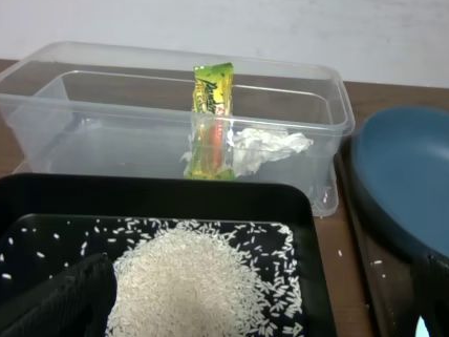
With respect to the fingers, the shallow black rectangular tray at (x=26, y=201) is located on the left.
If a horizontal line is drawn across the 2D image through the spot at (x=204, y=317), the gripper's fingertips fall above it.
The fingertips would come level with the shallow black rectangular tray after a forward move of 17.7cm.
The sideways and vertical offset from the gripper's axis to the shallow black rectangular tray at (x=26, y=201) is 20.7cm left and 9.9cm down.
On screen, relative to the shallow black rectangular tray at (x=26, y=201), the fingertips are lower.
